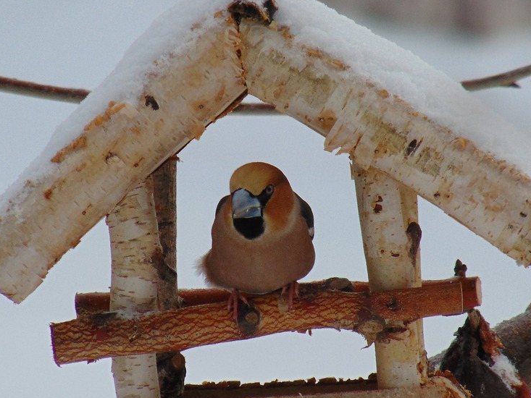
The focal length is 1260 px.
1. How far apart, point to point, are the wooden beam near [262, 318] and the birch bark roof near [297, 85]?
21.1 centimetres.
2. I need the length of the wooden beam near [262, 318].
36.5 centimetres.
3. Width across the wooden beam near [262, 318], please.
3.2 centimetres.
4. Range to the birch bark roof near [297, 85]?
101.4 centimetres.
